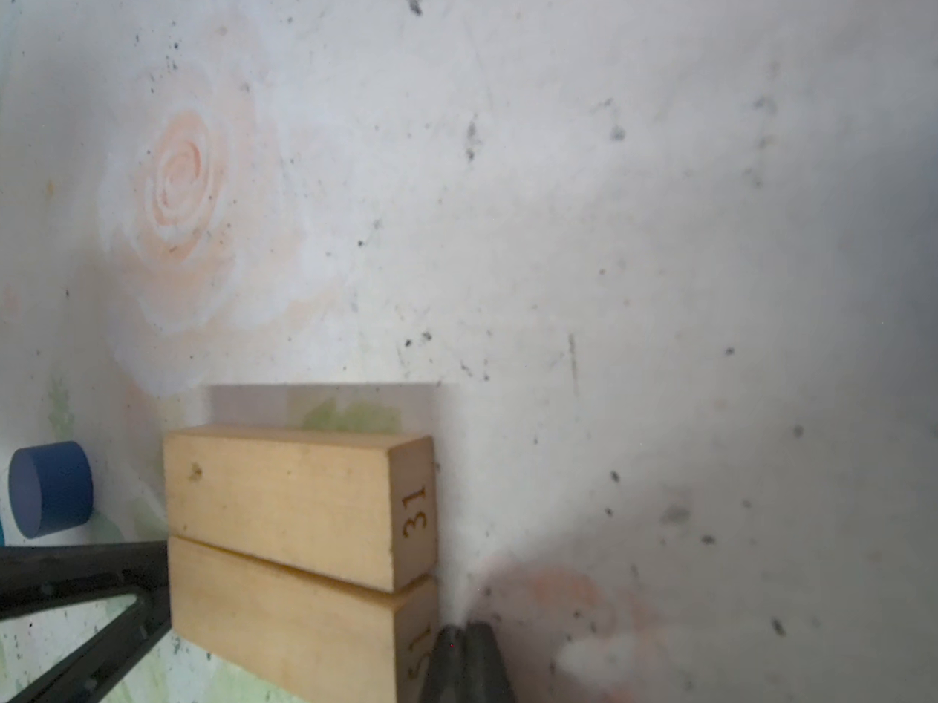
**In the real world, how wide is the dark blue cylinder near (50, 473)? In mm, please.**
29

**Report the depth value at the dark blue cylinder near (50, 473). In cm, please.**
17.2

